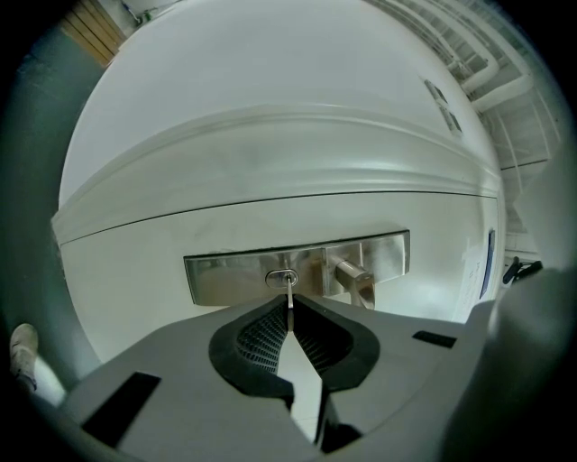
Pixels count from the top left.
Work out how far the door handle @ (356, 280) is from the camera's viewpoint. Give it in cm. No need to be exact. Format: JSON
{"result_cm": 11}
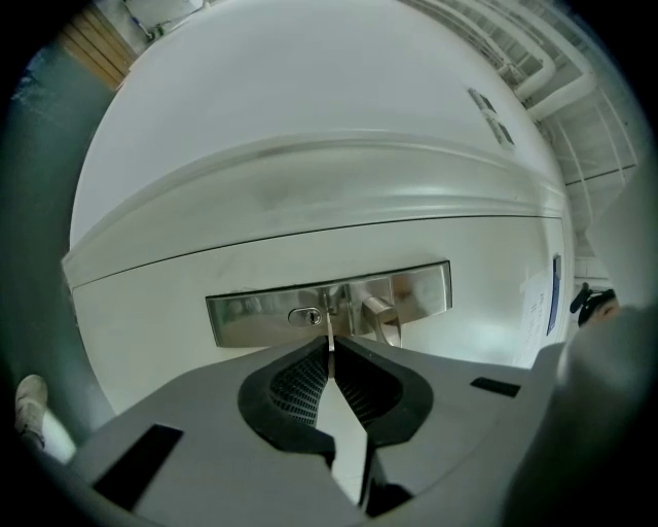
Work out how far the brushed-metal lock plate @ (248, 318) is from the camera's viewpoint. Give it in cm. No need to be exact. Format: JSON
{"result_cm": 16}
